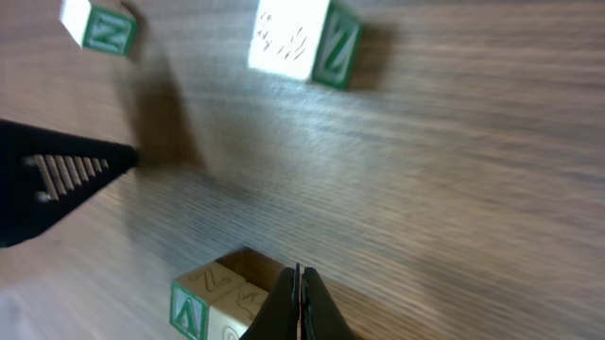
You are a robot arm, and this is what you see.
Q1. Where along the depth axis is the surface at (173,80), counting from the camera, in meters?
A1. 0.196

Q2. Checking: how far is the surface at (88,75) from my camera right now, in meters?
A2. 0.256

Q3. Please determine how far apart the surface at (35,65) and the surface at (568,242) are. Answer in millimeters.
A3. 439

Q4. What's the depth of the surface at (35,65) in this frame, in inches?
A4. 12.3

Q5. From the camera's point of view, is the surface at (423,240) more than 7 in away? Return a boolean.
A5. false

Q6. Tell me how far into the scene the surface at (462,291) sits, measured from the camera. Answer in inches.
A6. 4.6

